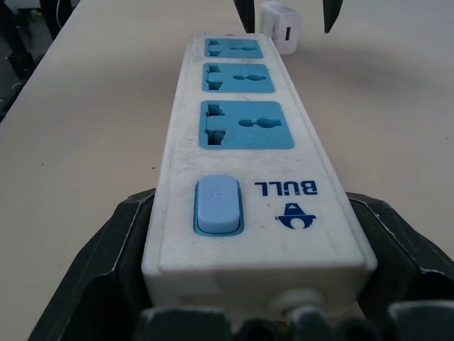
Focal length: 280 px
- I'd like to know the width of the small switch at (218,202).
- 1.0 centimeters, roughly.
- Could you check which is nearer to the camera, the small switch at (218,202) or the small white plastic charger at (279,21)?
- the small switch
